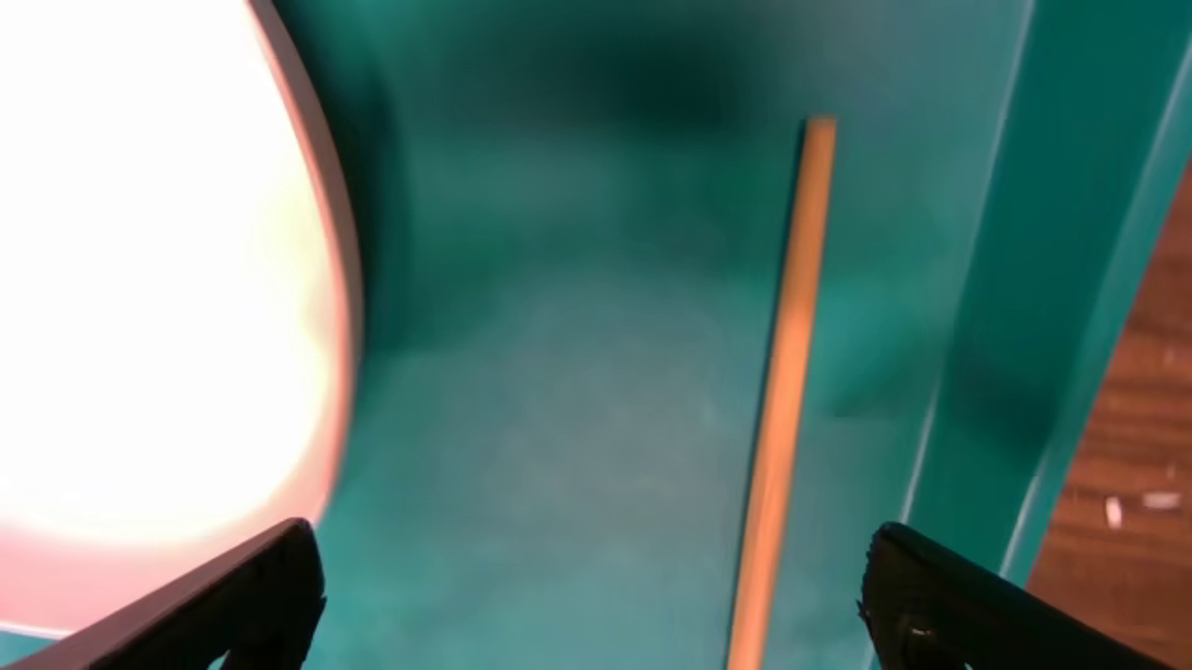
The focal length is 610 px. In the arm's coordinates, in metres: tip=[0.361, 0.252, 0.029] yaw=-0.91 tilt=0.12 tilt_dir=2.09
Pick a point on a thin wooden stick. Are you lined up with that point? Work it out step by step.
Thin wooden stick: at (809, 216)
Where the gripper would land: (610, 439)
Error right in the image ~ 0.033 m
Error up in the image ~ 0.047 m
Image right, in the arm's axes = (cos(yaw), sin(yaw)) = (cos(-0.91), sin(-0.91)) = (0.614, -0.790)
Image up, in the arm's axes = (-sin(yaw), cos(yaw)) = (0.790, 0.614)
Move = error right * image right + error up * image up = 0.033 * (0.614, -0.790) + 0.047 * (0.790, 0.614) = (0.057, 0.003) m
Goal = tip + move = (0.361, 0.252) + (0.057, 0.003) = (0.418, 0.255) m
Length of the move = sqrt(0.057**2 + 0.003**2) = 0.057 m
Lined up (within 0.02 m)? 0.057 >= 0.02, so no
